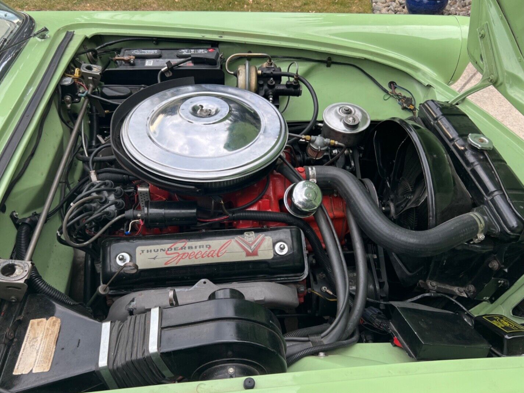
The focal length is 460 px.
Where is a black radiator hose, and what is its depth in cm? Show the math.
Pixel: (388, 228)
Endpoints: (307, 176), (468, 240)
Span in the image = sqrt((468 - 307)^2 + (240 - 176)^2) = 173 px
Physical span ≈ 43.5 cm
Depth = focal length * physical span / span in the image = 460 * 43.5 / 173 = 115.7 cm
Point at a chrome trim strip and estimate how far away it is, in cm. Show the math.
Pixel: (155, 342)
Endpoints: (151, 308), (164, 376)
Span in the image = sqrt((164 - 151)^2 + (376 - 308)^2) = 69 px
Physical span ≈ 15.1 cm
Depth = focal length * physical span / span in the image = 460 * 15.1 / 69 = 100.7 cm
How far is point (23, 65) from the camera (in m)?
1.47
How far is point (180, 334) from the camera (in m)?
0.98
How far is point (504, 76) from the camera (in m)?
1.35
